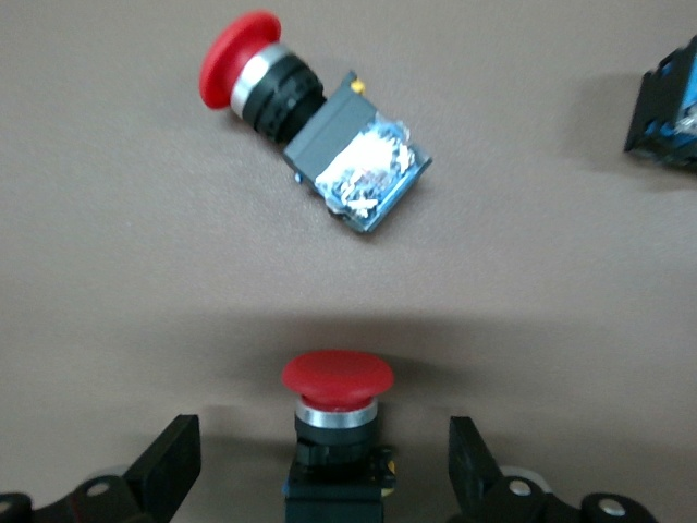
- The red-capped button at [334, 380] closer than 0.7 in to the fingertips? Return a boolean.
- false
